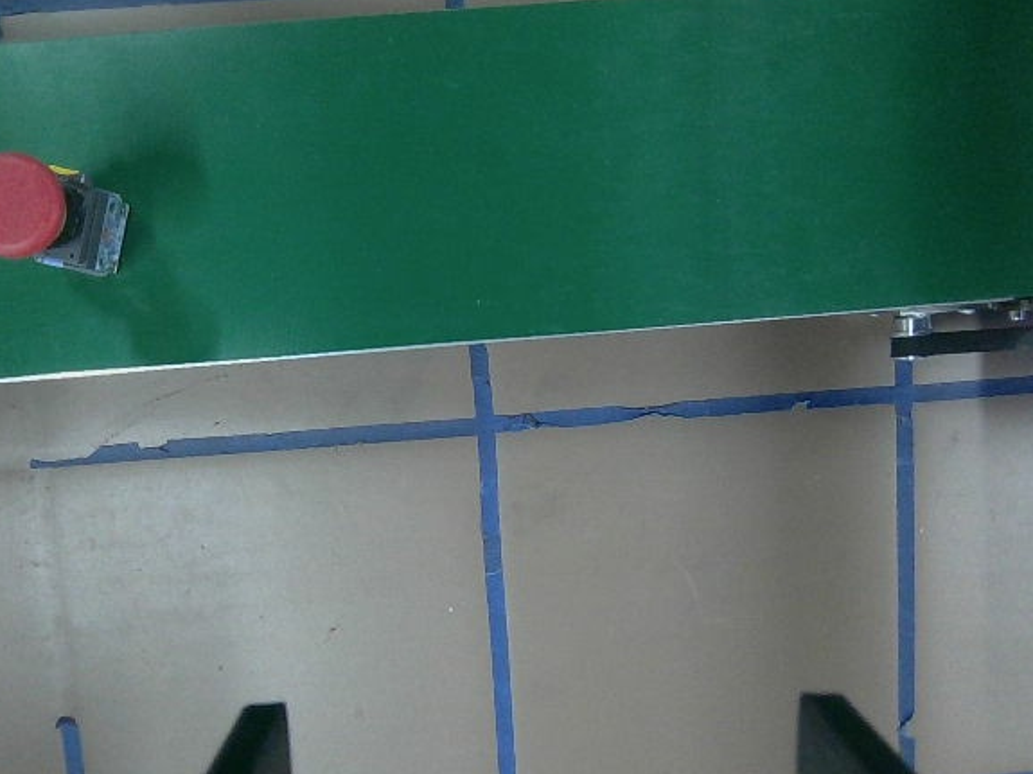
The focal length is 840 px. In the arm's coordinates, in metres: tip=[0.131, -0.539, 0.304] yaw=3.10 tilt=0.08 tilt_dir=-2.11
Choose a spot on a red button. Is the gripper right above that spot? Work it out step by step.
Red button: at (11, 198)
Going straight down, the gripper lands at: (479, 496)
Error right in the image ~ -0.182 m
Error up in the image ~ 0.140 m
Image right, in the arm's axes = (cos(yaw), sin(yaw)) = (cos(3.10), sin(3.10)) = (-0.999, 0.042)
Image up, in the arm's axes = (-sin(yaw), cos(yaw)) = (-0.042, -0.999)
Move = error right * image right + error up * image up = -0.182 * (-0.999, 0.042) + 0.140 * (-0.042, -0.999) = (0.176, -0.148) m
New position = tip + move = (0.131, -0.539) + (0.176, -0.148) = (0.307, -0.687) m
Distance to move = sqrt(0.176**2 + (-0.148)**2) = 0.230 m
Lined up (within 0.02 m)? 0.230 >= 0.02, so no
